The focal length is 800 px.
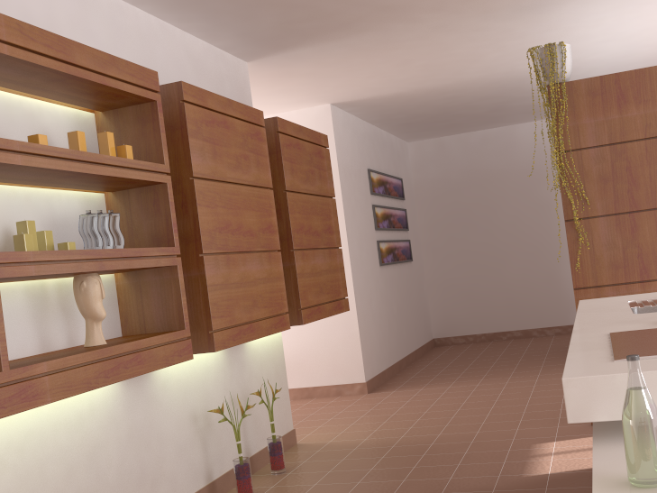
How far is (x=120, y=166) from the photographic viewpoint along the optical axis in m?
3.01

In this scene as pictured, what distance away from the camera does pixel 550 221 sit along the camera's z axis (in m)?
9.17

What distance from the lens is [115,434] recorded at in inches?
133

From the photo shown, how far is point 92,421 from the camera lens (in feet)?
10.6

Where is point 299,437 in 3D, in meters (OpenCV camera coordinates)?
(-0.19, 1.28, 5.36)

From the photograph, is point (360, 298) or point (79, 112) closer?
point (79, 112)

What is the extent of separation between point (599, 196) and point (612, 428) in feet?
9.63

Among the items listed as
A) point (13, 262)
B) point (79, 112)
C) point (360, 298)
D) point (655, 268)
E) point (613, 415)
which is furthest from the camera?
point (360, 298)

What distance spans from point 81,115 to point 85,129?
56 mm

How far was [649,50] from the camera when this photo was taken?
6.25 m

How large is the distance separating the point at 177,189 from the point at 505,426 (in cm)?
256

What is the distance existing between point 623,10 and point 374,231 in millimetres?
3304

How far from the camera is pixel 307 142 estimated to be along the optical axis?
5035mm

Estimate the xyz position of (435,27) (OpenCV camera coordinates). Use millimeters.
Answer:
(665, -1356, 4942)

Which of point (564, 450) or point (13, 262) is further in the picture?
point (564, 450)

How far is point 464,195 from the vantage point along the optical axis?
9.49 metres

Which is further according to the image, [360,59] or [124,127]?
[360,59]

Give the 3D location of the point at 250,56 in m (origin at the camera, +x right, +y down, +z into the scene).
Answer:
(-0.49, -1.20, 5.11)

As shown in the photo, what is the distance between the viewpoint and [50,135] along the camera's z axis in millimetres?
3126

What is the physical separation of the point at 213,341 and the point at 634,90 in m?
2.76

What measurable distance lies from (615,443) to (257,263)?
2.58 meters

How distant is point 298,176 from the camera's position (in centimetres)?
480

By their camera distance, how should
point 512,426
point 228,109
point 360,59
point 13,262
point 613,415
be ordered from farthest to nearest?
point 360,59 > point 512,426 > point 228,109 > point 13,262 > point 613,415
